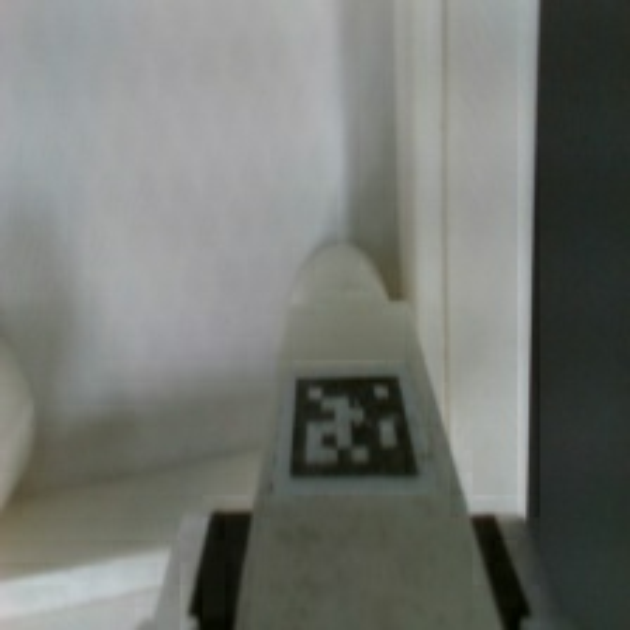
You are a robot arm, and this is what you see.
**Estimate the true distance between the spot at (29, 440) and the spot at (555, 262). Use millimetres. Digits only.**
166

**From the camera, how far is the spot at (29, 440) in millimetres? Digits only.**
140

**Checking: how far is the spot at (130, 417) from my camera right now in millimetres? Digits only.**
141

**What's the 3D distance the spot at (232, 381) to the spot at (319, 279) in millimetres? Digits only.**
37

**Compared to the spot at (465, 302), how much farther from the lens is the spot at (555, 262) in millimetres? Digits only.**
28

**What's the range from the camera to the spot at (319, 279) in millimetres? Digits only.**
122

